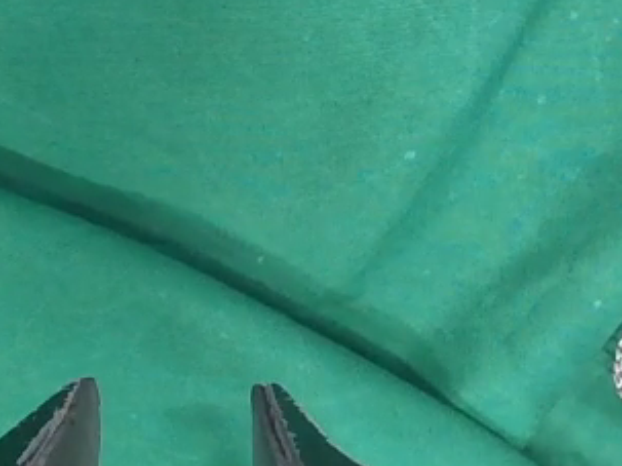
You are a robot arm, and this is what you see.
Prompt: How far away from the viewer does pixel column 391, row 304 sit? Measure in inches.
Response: 10 inches

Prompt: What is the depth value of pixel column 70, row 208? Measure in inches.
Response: 8 inches

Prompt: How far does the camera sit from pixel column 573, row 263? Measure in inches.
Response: 10 inches

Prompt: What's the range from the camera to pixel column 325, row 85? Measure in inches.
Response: 8 inches

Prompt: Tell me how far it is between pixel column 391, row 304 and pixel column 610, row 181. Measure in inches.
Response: 3 inches

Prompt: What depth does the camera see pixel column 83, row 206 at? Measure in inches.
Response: 8 inches

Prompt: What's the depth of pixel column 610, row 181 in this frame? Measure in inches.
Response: 10 inches

